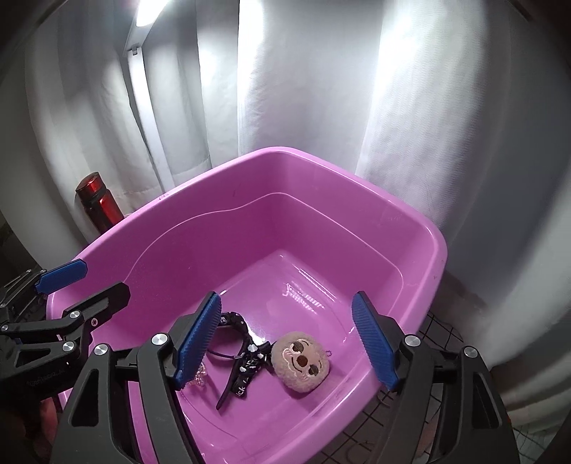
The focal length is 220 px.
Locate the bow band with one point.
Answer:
(246, 364)

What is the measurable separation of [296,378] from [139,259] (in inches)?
8.82

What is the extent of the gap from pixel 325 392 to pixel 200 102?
23.53 inches

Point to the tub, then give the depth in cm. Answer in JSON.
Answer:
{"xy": [421, 228], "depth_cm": 17.6}

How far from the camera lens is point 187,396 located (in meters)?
0.226

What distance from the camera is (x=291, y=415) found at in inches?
8.54

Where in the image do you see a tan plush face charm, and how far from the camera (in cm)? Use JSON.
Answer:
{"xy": [302, 361], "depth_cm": 22.5}

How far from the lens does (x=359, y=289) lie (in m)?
0.286

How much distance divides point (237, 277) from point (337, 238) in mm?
175

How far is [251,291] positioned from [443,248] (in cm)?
27.3

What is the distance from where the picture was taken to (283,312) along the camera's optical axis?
1.038 feet

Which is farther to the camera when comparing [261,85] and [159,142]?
[159,142]

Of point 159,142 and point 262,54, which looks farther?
point 159,142

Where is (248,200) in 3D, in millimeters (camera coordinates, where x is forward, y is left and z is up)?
(288, 52, 57)

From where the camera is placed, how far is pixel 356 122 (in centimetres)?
25.3

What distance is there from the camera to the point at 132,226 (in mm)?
191

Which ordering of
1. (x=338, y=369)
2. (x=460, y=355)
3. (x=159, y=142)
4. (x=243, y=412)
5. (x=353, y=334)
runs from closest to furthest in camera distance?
(x=460, y=355)
(x=243, y=412)
(x=338, y=369)
(x=353, y=334)
(x=159, y=142)

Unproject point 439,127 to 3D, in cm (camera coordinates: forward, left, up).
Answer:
(12.4, -11.9, 9.0)

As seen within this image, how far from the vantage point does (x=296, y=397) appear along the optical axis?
0.767 feet

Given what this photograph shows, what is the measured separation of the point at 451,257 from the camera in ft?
0.788
